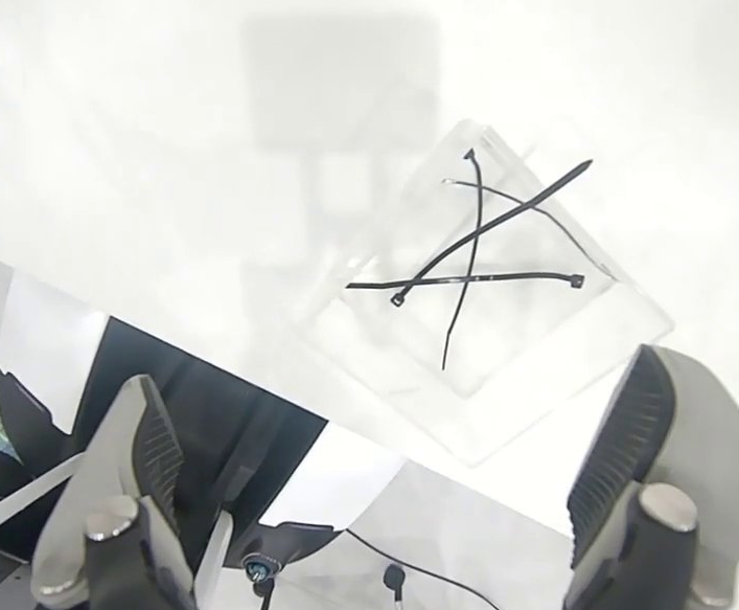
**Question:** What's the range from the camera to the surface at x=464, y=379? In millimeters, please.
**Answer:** 217 mm

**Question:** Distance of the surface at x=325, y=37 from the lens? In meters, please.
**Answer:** 0.169 m

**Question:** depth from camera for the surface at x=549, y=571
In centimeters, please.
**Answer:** 121.0 cm

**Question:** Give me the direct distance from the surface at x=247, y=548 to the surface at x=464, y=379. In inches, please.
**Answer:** 26.7 in

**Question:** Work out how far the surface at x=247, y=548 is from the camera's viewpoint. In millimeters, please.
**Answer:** 731 mm

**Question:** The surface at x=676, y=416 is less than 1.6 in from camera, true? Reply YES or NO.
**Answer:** NO

